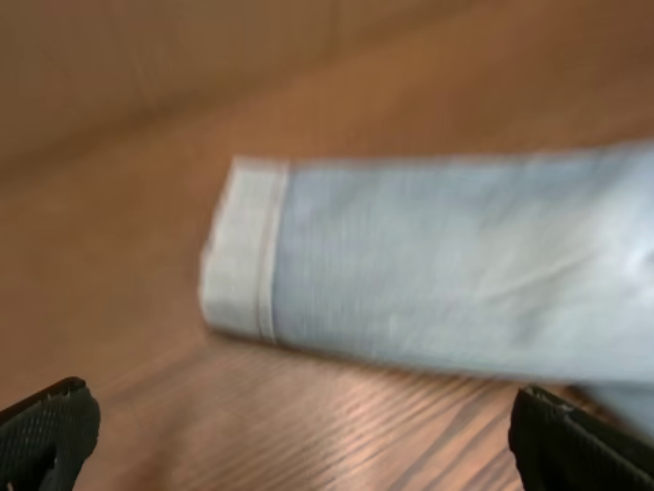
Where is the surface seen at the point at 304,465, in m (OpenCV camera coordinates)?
(-0.011, 0.106, 0.212)

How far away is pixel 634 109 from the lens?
327 mm

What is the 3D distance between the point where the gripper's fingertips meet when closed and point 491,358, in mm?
133

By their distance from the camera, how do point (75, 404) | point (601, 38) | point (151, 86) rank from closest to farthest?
point (75, 404)
point (151, 86)
point (601, 38)

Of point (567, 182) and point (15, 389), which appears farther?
point (567, 182)

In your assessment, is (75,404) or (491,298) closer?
(75,404)

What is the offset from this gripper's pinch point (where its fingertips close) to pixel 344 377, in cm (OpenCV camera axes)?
(1.5, 3.5, 13.7)

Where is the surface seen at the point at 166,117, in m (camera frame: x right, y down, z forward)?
(-0.112, -0.089, 0.304)

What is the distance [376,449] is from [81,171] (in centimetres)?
24.9

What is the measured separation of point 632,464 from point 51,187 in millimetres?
316

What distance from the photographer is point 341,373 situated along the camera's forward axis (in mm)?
233

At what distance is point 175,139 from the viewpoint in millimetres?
299

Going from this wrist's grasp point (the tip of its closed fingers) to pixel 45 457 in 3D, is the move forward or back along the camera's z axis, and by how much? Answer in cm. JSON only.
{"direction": "back", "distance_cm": 1.8}

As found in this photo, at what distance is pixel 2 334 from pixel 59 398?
20.1cm

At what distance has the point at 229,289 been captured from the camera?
211 millimetres

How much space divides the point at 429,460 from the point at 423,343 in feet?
0.198

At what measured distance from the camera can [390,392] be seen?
0.230m

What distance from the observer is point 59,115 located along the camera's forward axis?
0.256 meters

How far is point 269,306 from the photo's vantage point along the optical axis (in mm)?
212

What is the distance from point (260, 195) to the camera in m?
0.252

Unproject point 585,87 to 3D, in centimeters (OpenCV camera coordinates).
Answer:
(19.1, -11.7, 33.5)

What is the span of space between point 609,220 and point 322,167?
0.556ft

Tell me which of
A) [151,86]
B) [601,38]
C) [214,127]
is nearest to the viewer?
[151,86]

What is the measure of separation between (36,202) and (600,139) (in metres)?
0.379

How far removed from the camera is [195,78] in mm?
290

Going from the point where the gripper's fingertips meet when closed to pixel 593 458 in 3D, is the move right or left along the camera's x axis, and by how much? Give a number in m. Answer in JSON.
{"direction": "right", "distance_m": 0.048}

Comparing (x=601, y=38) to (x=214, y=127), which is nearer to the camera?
(x=214, y=127)
